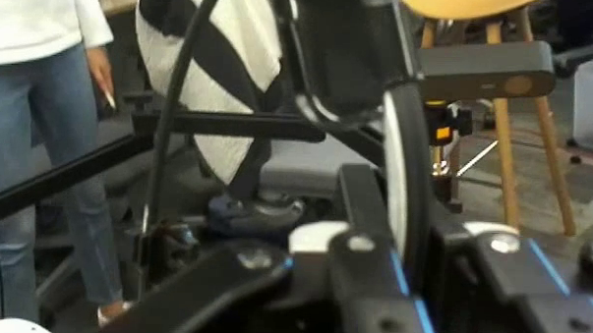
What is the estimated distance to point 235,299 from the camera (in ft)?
0.355

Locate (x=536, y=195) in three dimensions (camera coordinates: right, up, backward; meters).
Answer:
(0.761, -0.091, -2.353)

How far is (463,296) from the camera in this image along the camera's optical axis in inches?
4.75

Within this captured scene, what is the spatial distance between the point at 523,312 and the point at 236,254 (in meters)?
0.044

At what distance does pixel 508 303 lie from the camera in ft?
0.331

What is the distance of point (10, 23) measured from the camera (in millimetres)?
1331

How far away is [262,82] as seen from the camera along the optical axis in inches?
63.71

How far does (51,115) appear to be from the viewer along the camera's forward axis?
153.0 cm

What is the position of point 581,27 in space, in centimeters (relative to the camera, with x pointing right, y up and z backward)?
(117.6, 58.1, -302.2)

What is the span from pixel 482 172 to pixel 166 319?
248.4 centimetres

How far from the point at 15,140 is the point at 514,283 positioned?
148.2cm

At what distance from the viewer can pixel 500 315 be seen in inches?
4.10

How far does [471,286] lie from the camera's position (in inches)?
4.61

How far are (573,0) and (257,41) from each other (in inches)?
74.21

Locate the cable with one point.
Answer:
(403,159)
